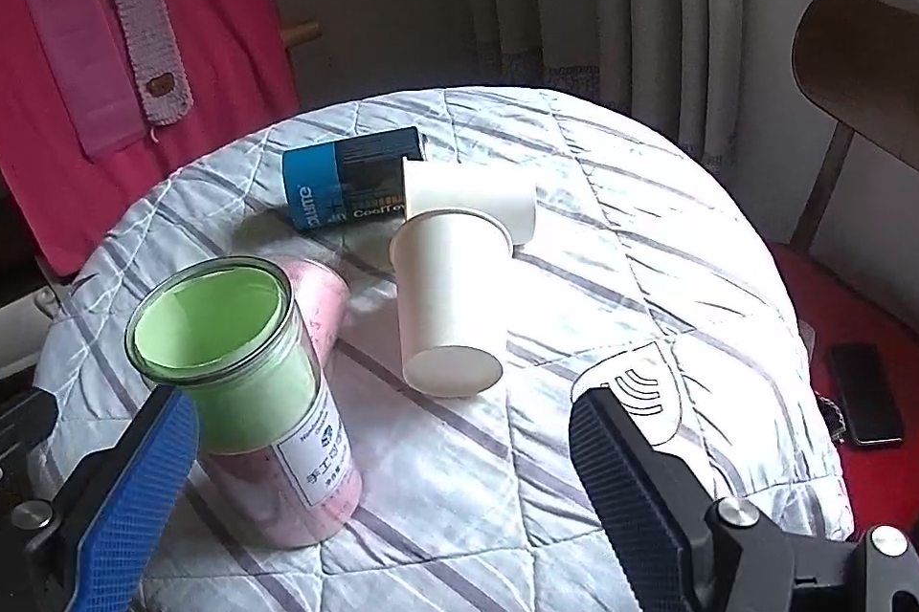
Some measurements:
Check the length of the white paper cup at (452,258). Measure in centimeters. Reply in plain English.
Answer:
Along its longest axis, the white paper cup at (452,258) measures 10.3 cm.
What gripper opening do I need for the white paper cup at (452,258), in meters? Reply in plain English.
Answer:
The span of the white paper cup at (452,258) from edge to edge is 0.059 m.
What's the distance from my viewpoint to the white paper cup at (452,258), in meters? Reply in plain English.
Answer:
Relative to the camera, the white paper cup at (452,258) sits at a depth of 0.313 m.
